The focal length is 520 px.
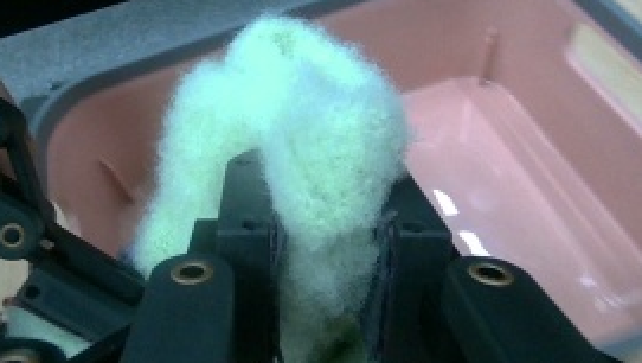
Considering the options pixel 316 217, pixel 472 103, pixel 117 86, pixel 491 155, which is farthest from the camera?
pixel 472 103

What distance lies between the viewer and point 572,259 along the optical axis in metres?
0.262

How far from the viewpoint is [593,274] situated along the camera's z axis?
258 millimetres

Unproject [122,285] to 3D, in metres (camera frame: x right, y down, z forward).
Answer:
(-0.044, 0.023, 0.109)

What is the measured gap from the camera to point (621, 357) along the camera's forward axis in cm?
16.0

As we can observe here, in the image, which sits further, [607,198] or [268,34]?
[607,198]

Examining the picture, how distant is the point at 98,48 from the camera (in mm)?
1036

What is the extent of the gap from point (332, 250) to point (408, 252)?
0.038ft

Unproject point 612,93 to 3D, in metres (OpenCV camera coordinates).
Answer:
(0.132, -0.040, 0.252)

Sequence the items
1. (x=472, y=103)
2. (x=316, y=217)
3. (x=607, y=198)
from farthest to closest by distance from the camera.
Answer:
(x=472, y=103) → (x=607, y=198) → (x=316, y=217)

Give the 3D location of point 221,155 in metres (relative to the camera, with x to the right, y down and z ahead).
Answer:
(-0.018, -0.005, 0.090)

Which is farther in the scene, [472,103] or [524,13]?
[472,103]

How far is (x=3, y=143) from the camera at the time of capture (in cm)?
9.3

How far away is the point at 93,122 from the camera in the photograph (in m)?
0.252

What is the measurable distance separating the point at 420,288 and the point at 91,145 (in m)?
0.226

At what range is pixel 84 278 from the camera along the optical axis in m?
0.108

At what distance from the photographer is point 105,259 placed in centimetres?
10.8

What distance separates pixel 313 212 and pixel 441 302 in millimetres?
22

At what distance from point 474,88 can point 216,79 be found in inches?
10.34

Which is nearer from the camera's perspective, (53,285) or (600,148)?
(53,285)

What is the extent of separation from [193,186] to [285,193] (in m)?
0.020

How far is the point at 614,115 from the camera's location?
0.817 ft

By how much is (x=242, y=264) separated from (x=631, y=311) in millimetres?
232
